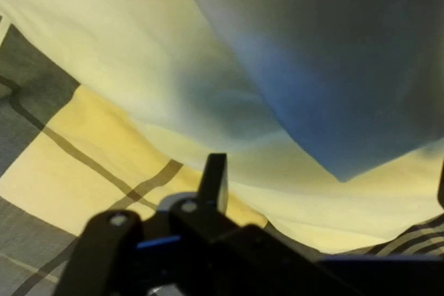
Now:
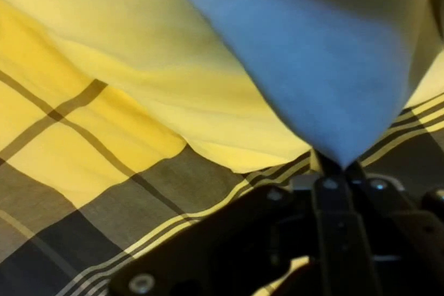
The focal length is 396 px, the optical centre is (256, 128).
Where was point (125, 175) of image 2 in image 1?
hidden
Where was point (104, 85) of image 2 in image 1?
[180, 164]
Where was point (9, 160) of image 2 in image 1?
hidden
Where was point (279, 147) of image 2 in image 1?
[379, 226]
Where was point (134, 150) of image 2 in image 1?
hidden
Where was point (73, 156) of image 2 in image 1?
hidden
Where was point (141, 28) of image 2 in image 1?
[221, 105]
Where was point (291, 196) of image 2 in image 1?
on the gripper
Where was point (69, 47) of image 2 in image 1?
[148, 129]
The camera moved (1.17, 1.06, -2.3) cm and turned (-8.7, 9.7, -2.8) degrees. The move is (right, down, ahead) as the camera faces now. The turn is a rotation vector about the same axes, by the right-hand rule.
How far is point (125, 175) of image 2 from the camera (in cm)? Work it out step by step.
Match in image 1: hidden, so can't triangulate
Estimated depth: about 33.6 cm
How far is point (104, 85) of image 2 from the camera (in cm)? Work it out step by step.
Match in image 1: (180, 164)
Lens distortion: small
With the camera's turn undone = (180, 164) rotated by (8.7, -9.7, 2.8) degrees = (107, 98)
Parallax in y = 98 - 85 = 13 px
Pixels from centre = 98 - 128 = -30 px
Depth = (focal length * move down - pixels from centre * move ahead) / parallax = (396 * 1.06 - (-30) * (-2.3)) / 13 = (419.76 - 69) / 13 = 350.76 / 13 = 27.0 cm
